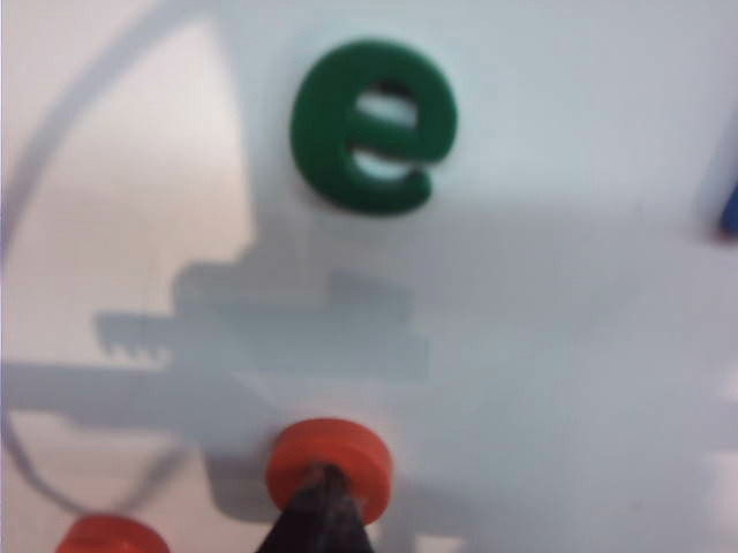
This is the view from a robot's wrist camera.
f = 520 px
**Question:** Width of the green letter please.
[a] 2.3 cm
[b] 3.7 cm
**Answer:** a

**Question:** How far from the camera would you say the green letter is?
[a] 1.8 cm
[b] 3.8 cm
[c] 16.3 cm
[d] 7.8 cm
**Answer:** d

